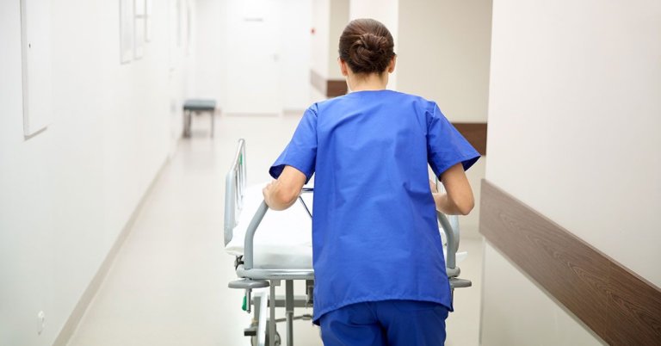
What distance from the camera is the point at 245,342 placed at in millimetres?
4340

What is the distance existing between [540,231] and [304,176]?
44.6 inches

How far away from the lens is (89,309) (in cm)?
485

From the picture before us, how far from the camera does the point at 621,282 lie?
245 cm

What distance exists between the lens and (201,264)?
588 centimetres

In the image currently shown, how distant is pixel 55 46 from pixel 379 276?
7.77 feet

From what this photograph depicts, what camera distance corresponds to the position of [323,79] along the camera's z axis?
1324 cm

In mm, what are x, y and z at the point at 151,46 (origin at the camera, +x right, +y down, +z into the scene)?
(-1782, -1258, 8406)

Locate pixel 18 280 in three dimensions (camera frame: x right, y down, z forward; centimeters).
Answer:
(-119, 41, 323)

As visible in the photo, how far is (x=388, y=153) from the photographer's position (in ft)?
7.68

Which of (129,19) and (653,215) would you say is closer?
(653,215)

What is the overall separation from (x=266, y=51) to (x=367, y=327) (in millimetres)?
13390

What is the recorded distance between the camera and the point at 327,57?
12.6 meters

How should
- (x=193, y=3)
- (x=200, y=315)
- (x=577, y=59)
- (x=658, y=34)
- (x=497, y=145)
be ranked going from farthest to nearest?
(x=193, y=3), (x=200, y=315), (x=497, y=145), (x=577, y=59), (x=658, y=34)

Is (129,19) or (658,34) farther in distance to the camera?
(129,19)

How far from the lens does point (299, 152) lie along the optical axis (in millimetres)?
2398

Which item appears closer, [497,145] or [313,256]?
[313,256]

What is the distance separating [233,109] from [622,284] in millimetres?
13395

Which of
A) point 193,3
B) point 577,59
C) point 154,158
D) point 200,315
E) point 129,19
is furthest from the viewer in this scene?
point 193,3

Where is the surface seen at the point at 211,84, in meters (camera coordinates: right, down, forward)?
(-2.23, -1.65, 15.76)

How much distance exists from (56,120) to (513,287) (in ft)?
7.24

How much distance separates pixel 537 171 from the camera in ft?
10.6

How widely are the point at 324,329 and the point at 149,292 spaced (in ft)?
9.96
